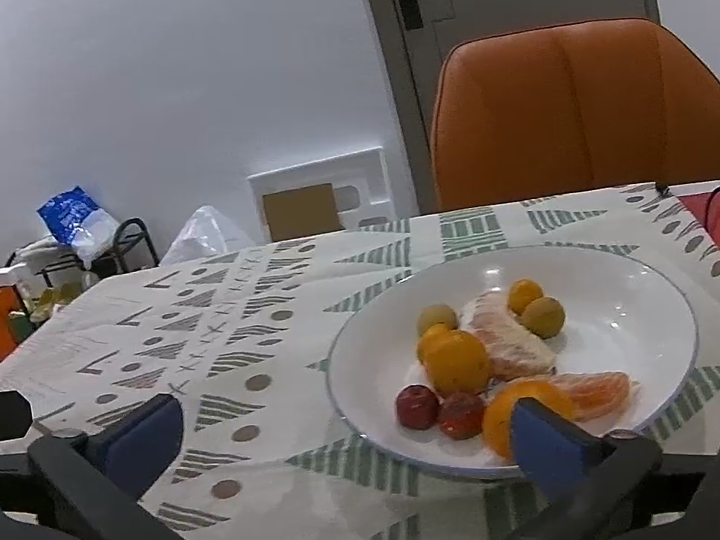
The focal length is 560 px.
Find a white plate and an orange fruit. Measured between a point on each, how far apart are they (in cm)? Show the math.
White plate: at (629, 322), depth ≈ 29.7 cm
Orange fruit: at (454, 360), depth ≈ 28.7 cm
Gap in the image plane ≈ 11.0 cm
Depth gap = 29.7 - 28.7 = 1.0 cm
Distance = sqrt(gap in the image plane^2 + depth gap^2) = sqrt(11.0^2 + 1.0^2) = 11.0 cm
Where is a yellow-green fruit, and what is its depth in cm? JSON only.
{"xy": [542, 315], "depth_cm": 32.3}
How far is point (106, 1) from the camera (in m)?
1.652
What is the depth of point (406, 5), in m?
1.538
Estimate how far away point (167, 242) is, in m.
2.008
